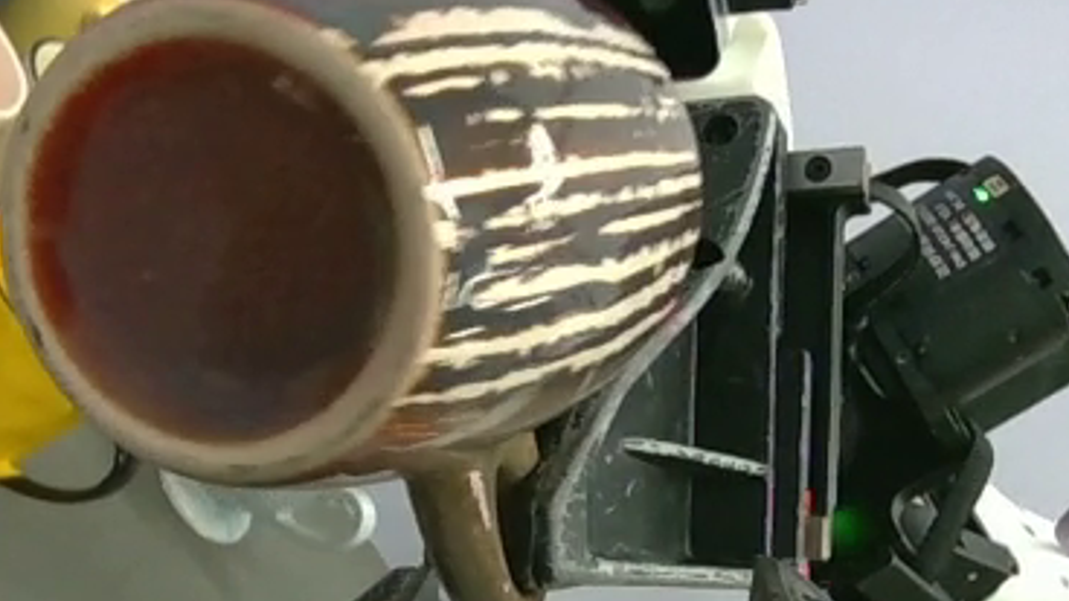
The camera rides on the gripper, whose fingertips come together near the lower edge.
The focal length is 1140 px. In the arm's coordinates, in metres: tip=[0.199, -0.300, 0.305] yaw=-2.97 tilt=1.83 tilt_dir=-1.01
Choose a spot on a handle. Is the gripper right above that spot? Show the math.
Handle: pixel (460, 500)
Going straight down, the gripper lands: below the picture
Error right in the picture ≈ -0.019 m
Error up in the picture ≈ 0.002 m
Picture right, in the arm's axes = (cos(yaw), sin(yaw)) = (cos(-2.97), sin(-2.97)) = (-0.985, -0.171)
Picture up, in the arm's axes = (-sin(yaw), cos(yaw)) = (0.171, -0.985)
Move = error right × picture right + error up × picture up = -0.019 × (-0.985, -0.171) + 0.002 × (0.171, -0.985) = (0.019, 0.001) m
Target = tip + move = (0.199, -0.300) + (0.019, 0.001) = (0.218, -0.299) m
Length of the move = √(0.019² + 0.001²) = 0.019 m
Lined up (within 0.02 m)? 0.019 < 0.02, so yes
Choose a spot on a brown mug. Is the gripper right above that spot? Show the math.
Brown mug: pixel (355, 207)
Going straight down, the gripper lands: below the picture
Error right in the picture ≈ -0.057 m
Error up in the picture ≈ -0.032 m (measured in the arm's xy plane; from this camera angle, the point appears above the landing spot)
Picture right, in the arm's axes = (cos(yaw), sin(yaw)) = (cos(-2.97), sin(-2.97)) = (-0.985, -0.171)
Picture up, in the arm's axes = (-sin(yaw), cos(yaw)) = (0.171, -0.985)
Move = error right × picture right + error up × picture up = -0.057 × (-0.985, -0.171) + (-0.032) × (0.171, -0.985) = (0.051, 0.041) m
Target = tip + move = (0.199, -0.300) + (0.051, 0.041) = (0.250, -0.259) m
Length of the move = √(0.051² + 0.041²) = 0.065 m
Lined up (within 0.02 m)? 0.065 ≥ 0.02, so no
